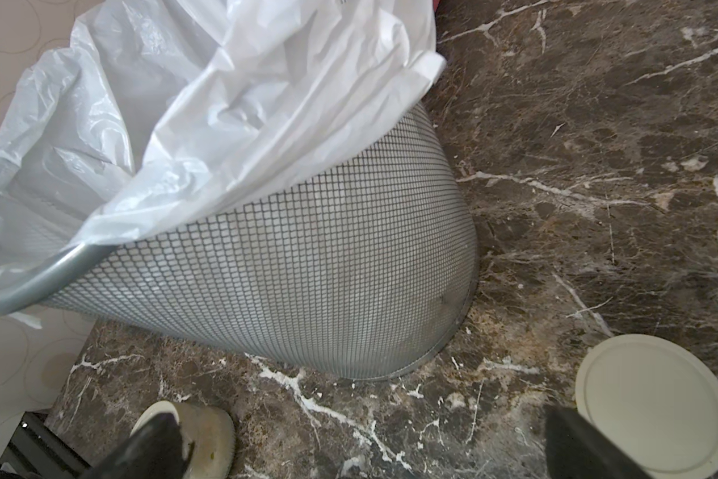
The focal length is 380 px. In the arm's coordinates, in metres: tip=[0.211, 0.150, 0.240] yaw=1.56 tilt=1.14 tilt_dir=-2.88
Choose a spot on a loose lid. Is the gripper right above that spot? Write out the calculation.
Loose lid: pixel (656, 407)
Where the gripper would land: (539, 474)
Offset right in the image ≈ 0.079 m
Offset up in the image ≈ 0.030 m
Image right, in the arm's axes = (cos(yaw), sin(yaw)) = (cos(1.56), sin(1.56)) = (0.011, 1.000)
Image up, in the arm's axes = (-sin(yaw), cos(yaw)) = (-1.000, 0.011)
Move = offset right × image right + offset up × image up = 0.079 × (0.011, 1.000) + 0.030 × (-1.000, 0.011) = (-0.029, 0.079) m
Target = tip + move = (0.211, 0.150) + (-0.029, 0.079) = (0.182, 0.229) m
Distance to move = √((-0.029)² + 0.079²) = 0.084 m
Lined up (within 0.02 m)? 0.084 ≥ 0.02, so no
